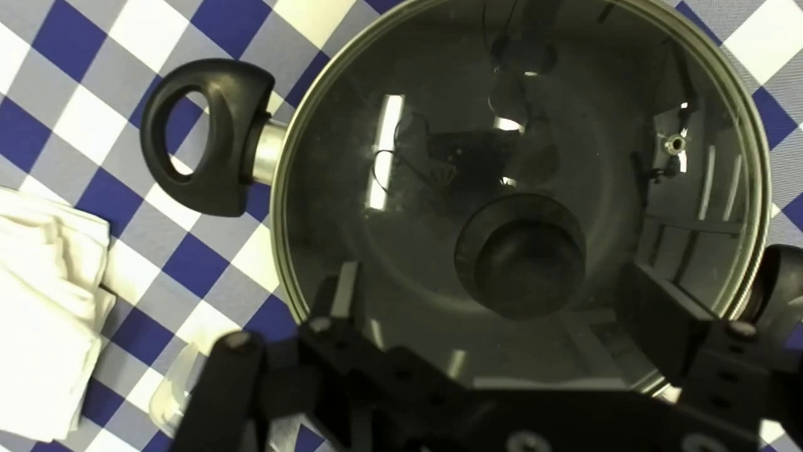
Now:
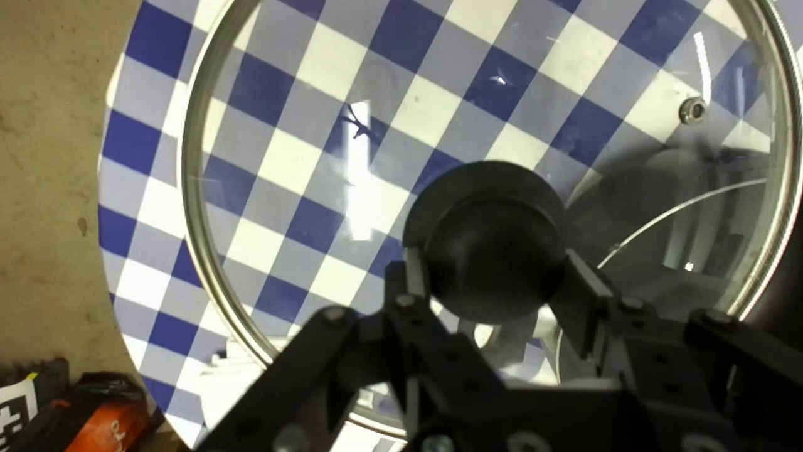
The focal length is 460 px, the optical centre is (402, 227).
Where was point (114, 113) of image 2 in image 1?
out of view
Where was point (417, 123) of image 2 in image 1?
out of view
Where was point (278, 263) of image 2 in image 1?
[19, 80]
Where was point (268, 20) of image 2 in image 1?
out of view
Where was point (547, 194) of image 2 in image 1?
moved
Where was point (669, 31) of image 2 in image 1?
out of view
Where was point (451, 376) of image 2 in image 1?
on the gripper
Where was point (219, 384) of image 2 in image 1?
out of view
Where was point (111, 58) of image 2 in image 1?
out of view
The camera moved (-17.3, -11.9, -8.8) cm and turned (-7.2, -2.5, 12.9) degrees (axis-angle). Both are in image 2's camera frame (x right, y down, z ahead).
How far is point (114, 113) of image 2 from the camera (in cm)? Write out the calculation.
Match in image 1: out of view, so can't triangulate
Depth ~ 36.5 cm
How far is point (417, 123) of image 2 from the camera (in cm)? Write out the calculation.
Match in image 1: out of view, so can't triangulate
Depth ~ 36.4 cm
